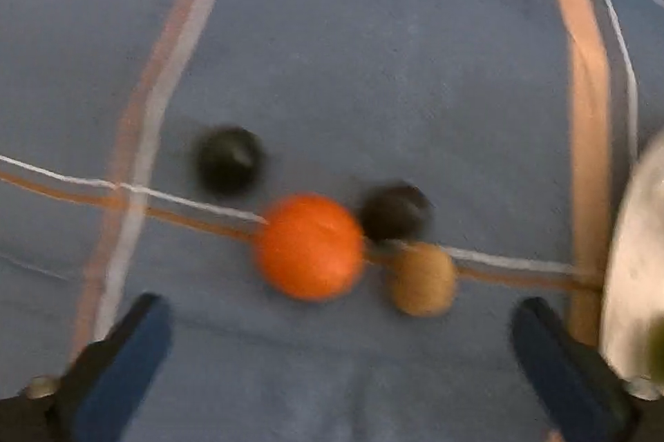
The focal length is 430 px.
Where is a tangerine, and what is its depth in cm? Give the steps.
Position in the image: (309, 248)
Edges: (263, 227), (360, 269)
Span in the image = sqrt((360 - 263)^2 + (269 - 227)^2) = 106 px
Physical span ≈ 3.5 cm
Distance from the camera = focal length * physical span / span in the image = 430 * 3.5 / 106 = 14.2 cm
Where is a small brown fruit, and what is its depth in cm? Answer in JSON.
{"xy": [424, 273], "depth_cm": 14.0}
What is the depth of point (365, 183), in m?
0.167
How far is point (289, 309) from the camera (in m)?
0.148
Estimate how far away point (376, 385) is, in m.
0.143
